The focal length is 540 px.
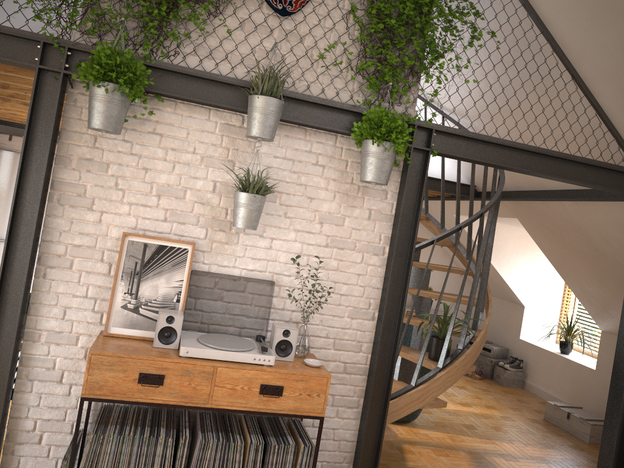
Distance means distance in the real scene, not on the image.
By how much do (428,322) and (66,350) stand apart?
2.75 metres

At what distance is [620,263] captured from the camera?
16.5 feet

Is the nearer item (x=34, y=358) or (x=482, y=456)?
(x=34, y=358)

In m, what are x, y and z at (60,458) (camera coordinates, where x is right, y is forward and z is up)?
(-1.43, 3.07, -1.41)

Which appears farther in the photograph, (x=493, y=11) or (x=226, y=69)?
(x=493, y=11)

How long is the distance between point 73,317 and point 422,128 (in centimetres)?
241

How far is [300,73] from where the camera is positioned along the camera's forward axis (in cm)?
335

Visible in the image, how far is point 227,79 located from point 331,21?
0.77 metres

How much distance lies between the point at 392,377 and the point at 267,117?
1.80 metres

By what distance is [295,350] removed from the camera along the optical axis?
3.20m

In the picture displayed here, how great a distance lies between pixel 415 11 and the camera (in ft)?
11.4

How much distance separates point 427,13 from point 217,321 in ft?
7.76

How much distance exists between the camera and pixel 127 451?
2.73m

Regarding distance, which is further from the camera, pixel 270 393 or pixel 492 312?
pixel 492 312

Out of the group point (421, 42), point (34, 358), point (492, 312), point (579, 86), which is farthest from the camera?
point (492, 312)

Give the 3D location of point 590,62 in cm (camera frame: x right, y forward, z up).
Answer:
(186, 362, 100)

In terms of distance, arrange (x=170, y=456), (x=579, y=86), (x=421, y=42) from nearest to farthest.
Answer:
(x=170, y=456), (x=421, y=42), (x=579, y=86)

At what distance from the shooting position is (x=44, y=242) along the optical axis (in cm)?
303

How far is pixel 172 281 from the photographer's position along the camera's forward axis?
312 cm

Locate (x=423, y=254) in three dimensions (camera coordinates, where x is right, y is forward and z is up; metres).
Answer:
(1.80, 8.71, -0.70)

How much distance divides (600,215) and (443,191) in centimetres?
143

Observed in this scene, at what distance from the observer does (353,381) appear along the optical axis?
3.47 metres

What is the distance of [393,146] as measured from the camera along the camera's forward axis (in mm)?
3168
